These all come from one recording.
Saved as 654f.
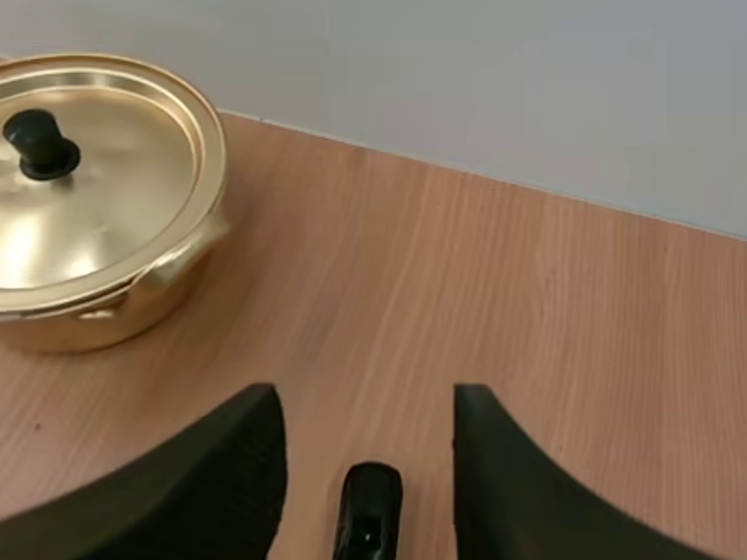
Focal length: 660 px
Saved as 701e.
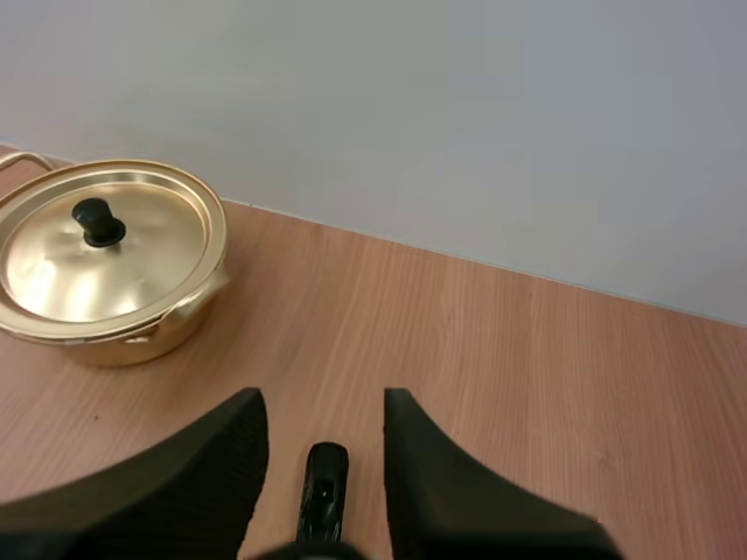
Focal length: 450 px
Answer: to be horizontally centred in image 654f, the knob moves right.
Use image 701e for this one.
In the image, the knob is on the left.
